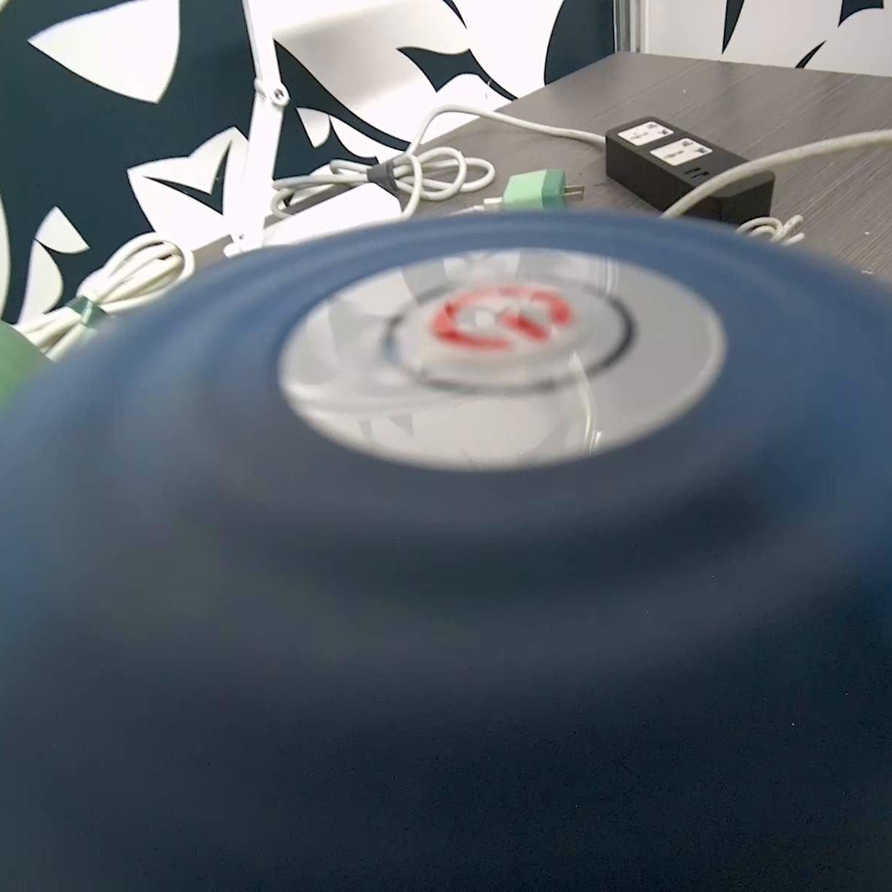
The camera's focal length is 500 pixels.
To face the adapter located at [660, 159] head-on, the hand should translate eleven centimetres to the right and nine centimetres up.
The along-axis distance from the fingertips to the adapter located at [660, 159] works out to thirty-five centimetres.
